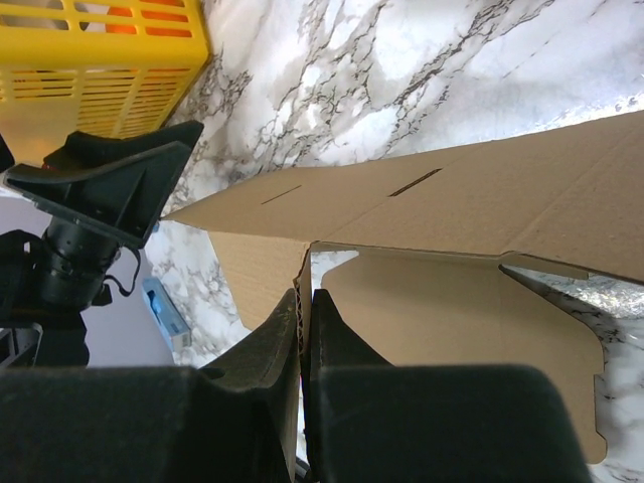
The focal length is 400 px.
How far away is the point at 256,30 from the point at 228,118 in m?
0.091

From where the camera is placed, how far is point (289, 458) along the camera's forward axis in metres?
0.078

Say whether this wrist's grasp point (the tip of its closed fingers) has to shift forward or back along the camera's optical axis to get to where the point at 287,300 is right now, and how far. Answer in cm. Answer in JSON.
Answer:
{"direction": "back", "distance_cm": 2.3}

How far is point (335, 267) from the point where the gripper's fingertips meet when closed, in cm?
14.7

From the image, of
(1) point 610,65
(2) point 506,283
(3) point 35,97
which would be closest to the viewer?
(1) point 610,65

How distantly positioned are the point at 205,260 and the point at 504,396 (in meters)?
0.512

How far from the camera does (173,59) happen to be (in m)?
0.348

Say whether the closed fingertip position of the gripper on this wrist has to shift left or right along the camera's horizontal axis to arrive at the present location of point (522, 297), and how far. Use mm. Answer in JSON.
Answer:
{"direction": "right", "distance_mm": 101}

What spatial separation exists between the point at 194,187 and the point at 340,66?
0.302 metres

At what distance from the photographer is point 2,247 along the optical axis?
0.321 meters

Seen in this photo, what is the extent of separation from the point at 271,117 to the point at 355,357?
274mm

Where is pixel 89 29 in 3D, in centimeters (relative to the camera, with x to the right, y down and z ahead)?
(-18.8, -17.0, 31.1)

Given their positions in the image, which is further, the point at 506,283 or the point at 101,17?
the point at 101,17

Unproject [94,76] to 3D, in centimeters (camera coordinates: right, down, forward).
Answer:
(-19.3, -13.9, 32.7)

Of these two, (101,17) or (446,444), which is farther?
(101,17)

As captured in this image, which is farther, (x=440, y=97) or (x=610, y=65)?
(x=440, y=97)

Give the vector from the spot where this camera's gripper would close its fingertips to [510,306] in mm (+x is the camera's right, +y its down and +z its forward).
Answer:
(99, 12, 46)

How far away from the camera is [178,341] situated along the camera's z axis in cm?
65.8

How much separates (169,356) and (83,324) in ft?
1.607

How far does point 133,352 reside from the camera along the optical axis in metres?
0.781

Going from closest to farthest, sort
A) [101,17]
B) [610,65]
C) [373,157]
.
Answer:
[610,65]
[373,157]
[101,17]

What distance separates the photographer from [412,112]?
21.2cm

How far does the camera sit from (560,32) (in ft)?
0.491

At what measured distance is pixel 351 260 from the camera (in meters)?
0.286

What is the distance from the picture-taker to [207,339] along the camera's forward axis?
0.585 metres

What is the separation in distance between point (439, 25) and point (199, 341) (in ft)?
1.847

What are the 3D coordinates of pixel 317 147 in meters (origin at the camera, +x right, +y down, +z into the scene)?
(-0.005, -0.069, 0.282)
